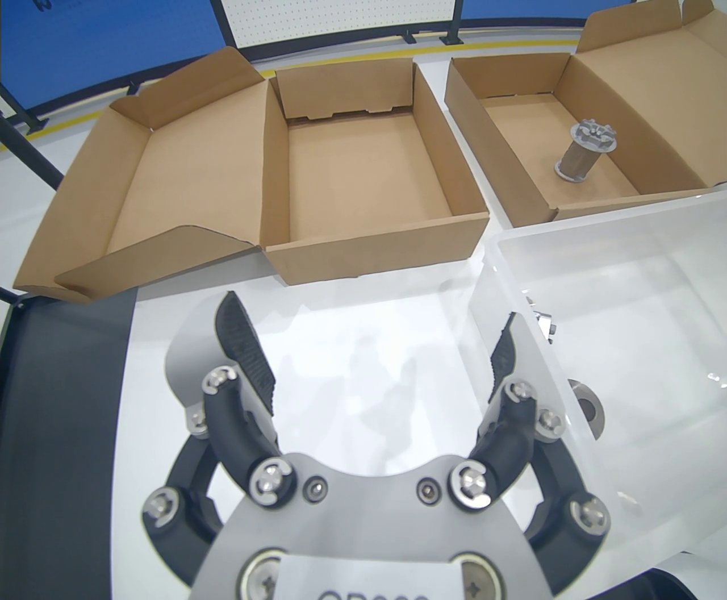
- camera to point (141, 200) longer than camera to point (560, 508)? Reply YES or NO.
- YES.
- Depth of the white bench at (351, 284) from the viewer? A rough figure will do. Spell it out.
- Thirty centimetres.
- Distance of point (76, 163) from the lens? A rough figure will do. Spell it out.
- Thirty centimetres.
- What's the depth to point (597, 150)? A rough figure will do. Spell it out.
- Thirty centimetres.
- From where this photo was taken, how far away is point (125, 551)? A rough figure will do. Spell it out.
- Twenty centimetres.
